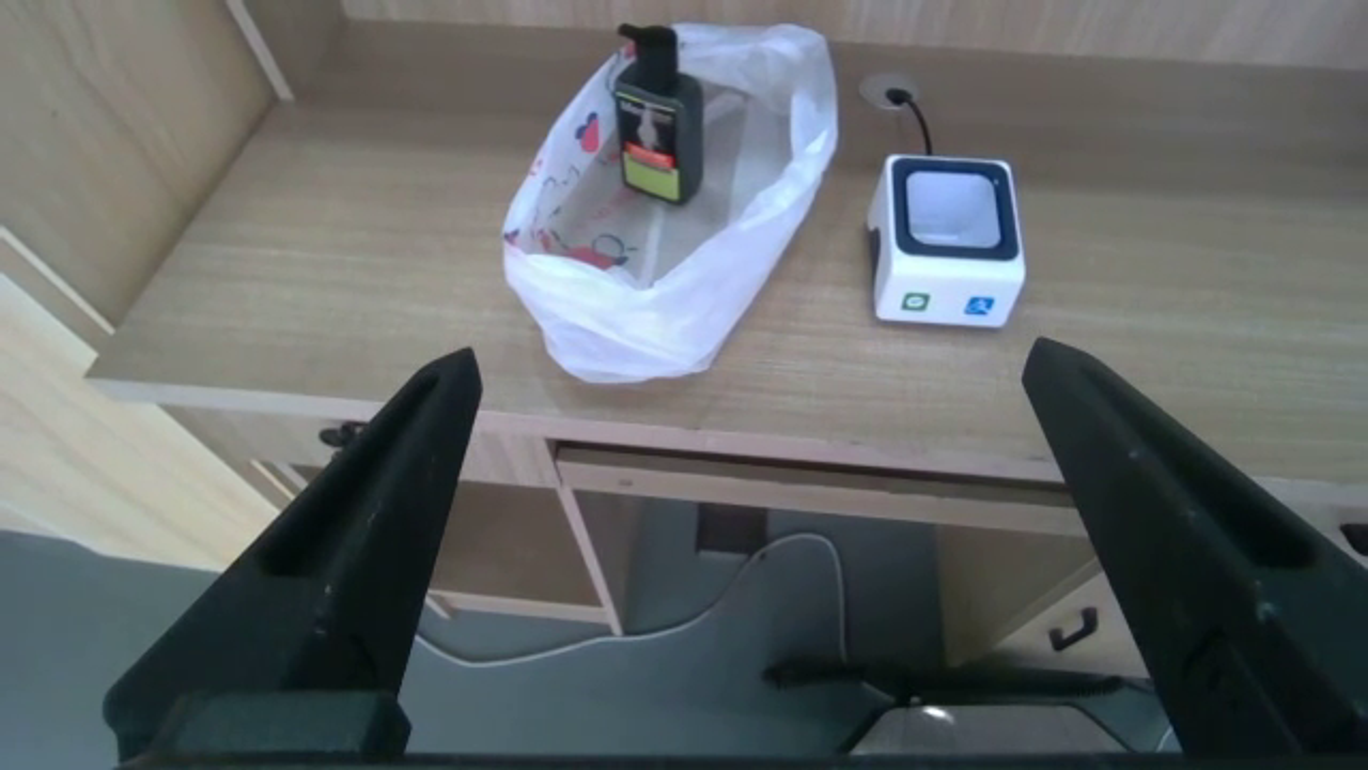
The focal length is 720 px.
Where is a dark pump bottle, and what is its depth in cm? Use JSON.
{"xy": [657, 95], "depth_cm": 52.4}
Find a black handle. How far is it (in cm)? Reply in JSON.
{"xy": [1061, 642], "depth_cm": 82.5}
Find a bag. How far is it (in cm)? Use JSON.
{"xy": [595, 287], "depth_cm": 43.2}
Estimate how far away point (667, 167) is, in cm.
57.0
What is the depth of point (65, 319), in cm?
53.4
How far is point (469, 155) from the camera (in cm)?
64.4
